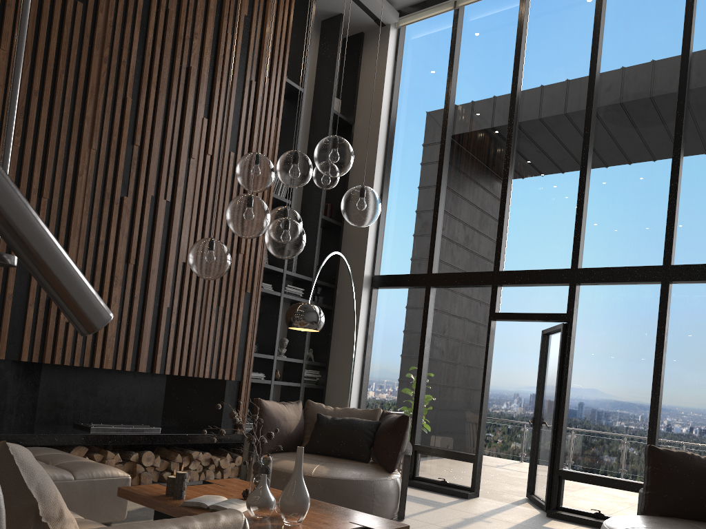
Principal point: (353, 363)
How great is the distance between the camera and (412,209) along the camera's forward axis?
7.59m

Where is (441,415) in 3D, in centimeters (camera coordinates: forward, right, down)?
(707, 104, 62)

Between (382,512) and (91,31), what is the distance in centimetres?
461

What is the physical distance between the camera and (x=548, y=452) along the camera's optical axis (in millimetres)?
6465

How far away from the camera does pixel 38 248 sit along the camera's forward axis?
1.39 feet

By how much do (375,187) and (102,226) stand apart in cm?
369

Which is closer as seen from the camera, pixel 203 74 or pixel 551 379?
pixel 203 74

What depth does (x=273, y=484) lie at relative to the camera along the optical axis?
15.6ft

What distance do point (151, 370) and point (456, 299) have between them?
352 centimetres

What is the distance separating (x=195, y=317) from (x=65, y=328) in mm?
1284

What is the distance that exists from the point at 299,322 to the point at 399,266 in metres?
3.21

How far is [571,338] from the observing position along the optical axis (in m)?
6.14

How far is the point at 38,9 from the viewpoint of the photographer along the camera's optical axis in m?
4.64

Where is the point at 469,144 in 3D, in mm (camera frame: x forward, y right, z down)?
(7173, 1389, -2598)

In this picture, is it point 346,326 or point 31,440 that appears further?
point 346,326

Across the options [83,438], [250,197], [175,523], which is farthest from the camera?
[83,438]

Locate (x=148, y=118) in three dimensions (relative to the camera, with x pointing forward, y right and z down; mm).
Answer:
(5393, -1827, -2181)

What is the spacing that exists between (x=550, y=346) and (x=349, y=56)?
4684mm

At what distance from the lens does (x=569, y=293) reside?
20.3ft

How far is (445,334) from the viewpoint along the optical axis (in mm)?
7137

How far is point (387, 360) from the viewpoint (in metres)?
7.60

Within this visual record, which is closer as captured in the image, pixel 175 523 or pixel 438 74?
pixel 175 523

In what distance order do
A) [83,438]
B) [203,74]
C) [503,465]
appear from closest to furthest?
1. [83,438]
2. [203,74]
3. [503,465]
